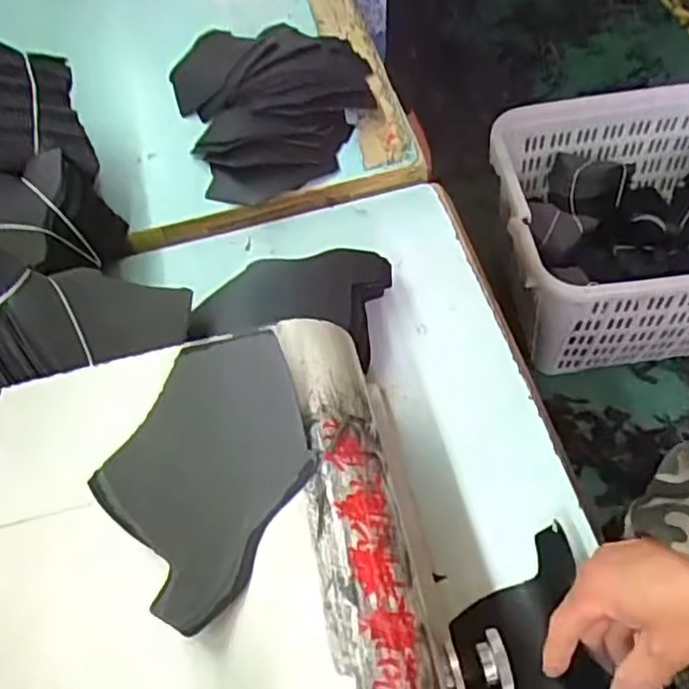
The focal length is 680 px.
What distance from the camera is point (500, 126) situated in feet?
4.442

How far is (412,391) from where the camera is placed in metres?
0.553

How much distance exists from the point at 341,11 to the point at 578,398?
0.906 meters

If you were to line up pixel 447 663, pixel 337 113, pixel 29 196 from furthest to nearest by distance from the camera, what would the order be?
pixel 337 113
pixel 29 196
pixel 447 663

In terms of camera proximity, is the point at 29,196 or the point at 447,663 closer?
the point at 447,663

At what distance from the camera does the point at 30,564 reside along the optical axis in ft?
1.187

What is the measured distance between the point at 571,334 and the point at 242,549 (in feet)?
3.425

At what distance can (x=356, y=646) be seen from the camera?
32.2cm

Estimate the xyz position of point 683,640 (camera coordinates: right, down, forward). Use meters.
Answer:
(0.172, 0.150, 0.345)

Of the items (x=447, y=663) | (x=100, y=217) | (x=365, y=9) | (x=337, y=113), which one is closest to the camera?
(x=447, y=663)

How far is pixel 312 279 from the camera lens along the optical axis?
1.837 ft

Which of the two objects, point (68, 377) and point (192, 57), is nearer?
point (68, 377)

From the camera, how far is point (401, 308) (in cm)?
59.2

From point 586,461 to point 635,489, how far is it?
0.101m

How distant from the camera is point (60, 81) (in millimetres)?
591

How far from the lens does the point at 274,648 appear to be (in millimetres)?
327

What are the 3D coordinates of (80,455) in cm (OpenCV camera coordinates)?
(-14.7, 6.2, 38.6)

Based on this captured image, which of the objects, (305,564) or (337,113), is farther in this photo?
(337,113)

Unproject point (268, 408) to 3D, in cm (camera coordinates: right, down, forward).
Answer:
(-4.2, 3.6, 38.1)

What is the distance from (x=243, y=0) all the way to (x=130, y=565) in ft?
2.530

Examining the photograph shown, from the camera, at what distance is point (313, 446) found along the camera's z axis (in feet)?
1.233

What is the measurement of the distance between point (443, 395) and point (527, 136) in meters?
1.029

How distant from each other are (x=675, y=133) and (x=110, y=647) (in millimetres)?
1524
